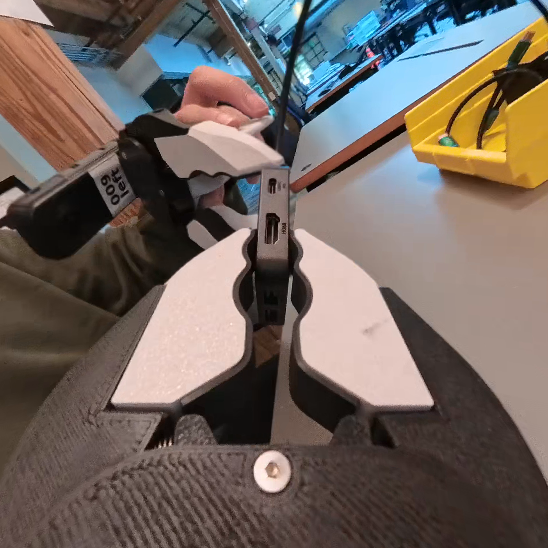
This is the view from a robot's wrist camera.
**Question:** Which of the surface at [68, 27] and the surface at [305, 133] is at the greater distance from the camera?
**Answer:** The surface at [68, 27] lies farther out.

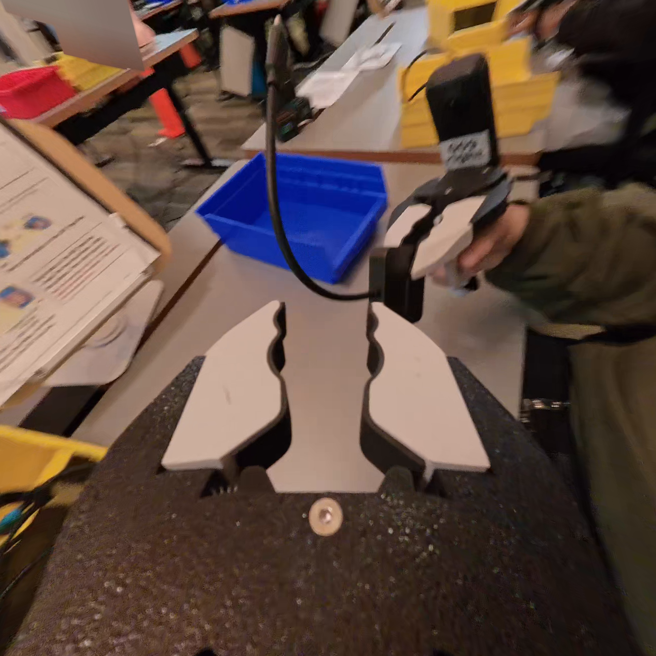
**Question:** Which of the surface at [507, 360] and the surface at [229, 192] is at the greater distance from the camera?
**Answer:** The surface at [229, 192] lies farther out.

